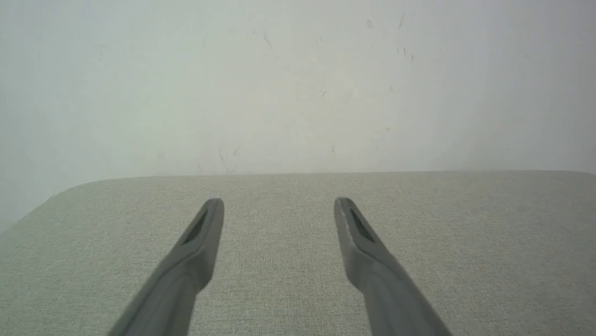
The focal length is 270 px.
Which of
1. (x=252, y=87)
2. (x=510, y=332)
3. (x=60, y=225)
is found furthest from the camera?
(x=252, y=87)

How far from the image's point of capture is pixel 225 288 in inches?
9.66

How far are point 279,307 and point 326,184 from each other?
24.7 cm

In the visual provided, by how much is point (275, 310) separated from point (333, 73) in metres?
0.498

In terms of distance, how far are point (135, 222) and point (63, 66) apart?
0.463 m

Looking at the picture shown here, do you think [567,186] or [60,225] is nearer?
[60,225]

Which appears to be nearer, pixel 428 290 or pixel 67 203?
pixel 428 290

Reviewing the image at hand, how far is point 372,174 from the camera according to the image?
0.487m

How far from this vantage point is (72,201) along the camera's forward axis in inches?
16.60

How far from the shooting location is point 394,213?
0.359 m

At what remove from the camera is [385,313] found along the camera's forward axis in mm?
64

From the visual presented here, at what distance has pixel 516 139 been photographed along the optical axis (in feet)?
2.207

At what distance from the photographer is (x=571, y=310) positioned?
8.89 inches

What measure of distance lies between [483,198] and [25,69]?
92.2cm

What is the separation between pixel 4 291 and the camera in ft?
0.814

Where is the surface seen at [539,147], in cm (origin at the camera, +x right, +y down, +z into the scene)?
(61.0, -5.2, 68.4)

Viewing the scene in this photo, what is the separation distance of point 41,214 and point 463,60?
833mm

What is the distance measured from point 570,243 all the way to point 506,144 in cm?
44.7

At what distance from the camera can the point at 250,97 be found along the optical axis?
1.992ft

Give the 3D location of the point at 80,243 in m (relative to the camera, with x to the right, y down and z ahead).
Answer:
(-0.265, 0.092, 0.312)

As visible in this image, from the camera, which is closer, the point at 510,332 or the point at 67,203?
the point at 510,332

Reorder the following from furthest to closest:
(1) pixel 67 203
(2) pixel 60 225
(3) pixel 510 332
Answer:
(1) pixel 67 203 > (2) pixel 60 225 > (3) pixel 510 332

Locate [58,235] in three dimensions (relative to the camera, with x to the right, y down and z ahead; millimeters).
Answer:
(-314, 88, 332)
